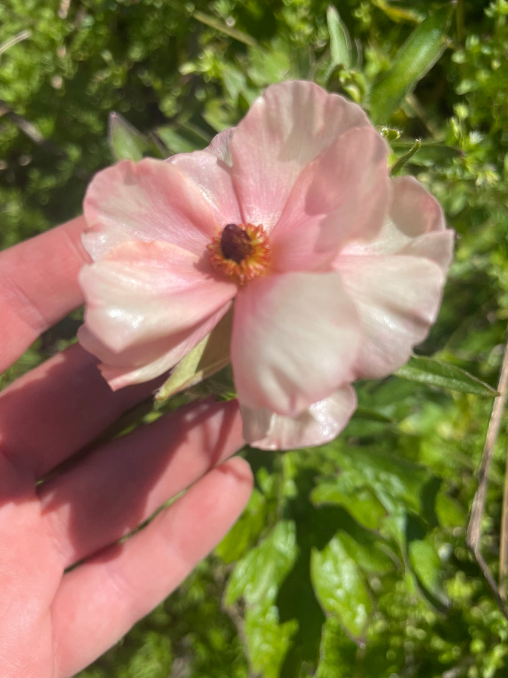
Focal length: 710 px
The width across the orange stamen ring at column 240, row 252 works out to 15 mm.
